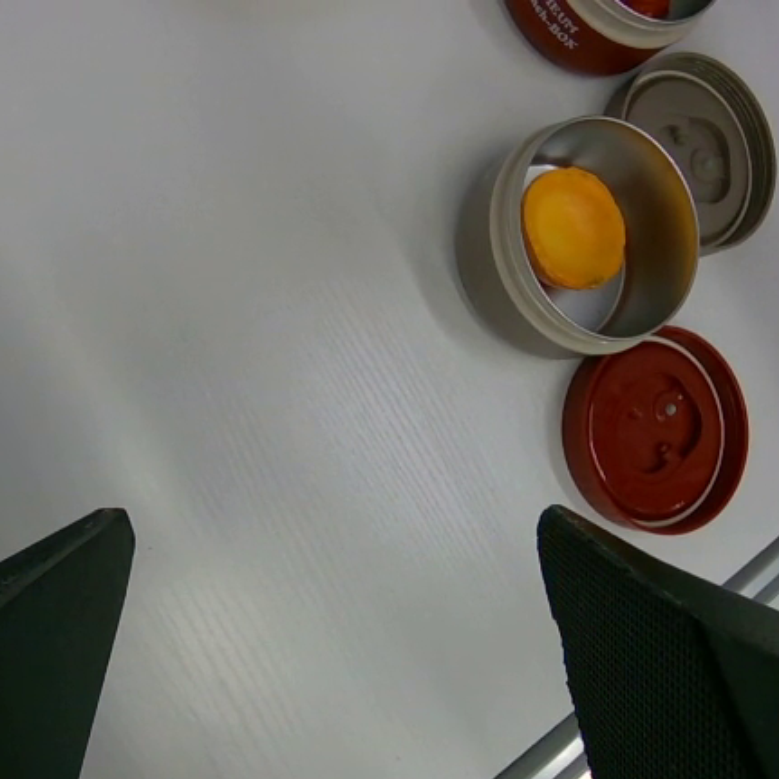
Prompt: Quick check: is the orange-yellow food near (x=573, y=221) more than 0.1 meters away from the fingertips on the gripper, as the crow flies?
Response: Yes.

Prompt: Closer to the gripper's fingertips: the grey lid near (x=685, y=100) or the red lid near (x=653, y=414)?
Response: The red lid.

